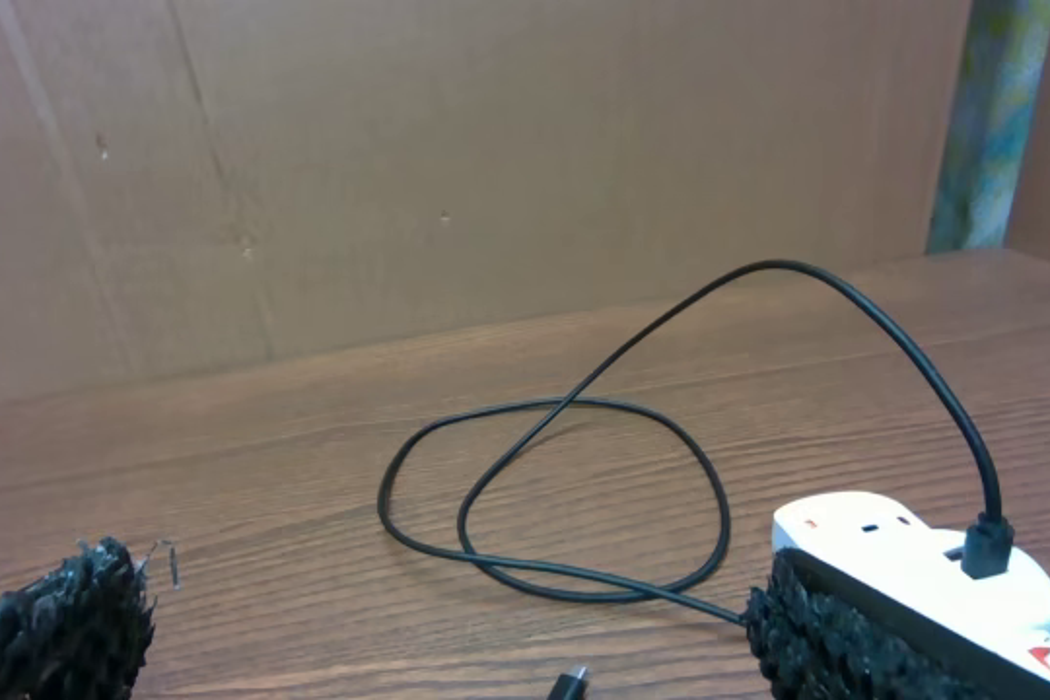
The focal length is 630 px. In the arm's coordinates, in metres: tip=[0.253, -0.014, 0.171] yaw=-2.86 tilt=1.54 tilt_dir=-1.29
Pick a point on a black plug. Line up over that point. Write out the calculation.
Black plug: pixel (988, 535)
Where the gripper would land: below the picture
Error right in the picture ≈ 0.119 m
Error up in the picture ≈ 0.044 m
Picture right, in the arm's axes = (cos(yaw), sin(yaw)) = (cos(-2.86), sin(-2.86)) = (-0.961, -0.278)
Picture up, in the arm's axes = (-sin(yaw), cos(yaw)) = (0.278, -0.961)
Move = error right × picture right + error up × picture up = 0.119 × (-0.961, -0.278) + 0.044 × (0.278, -0.961) = (-0.102, -0.075) m
Goal = tip + move = (0.253, -0.014) + (-0.102, -0.075) = (0.151, -0.089) m
Length of the move = √((-0.102)² + (-0.075)²) = 0.127 m
Lined up before moving (within 0.02 m)? 0.127 ≥ 0.02, so no
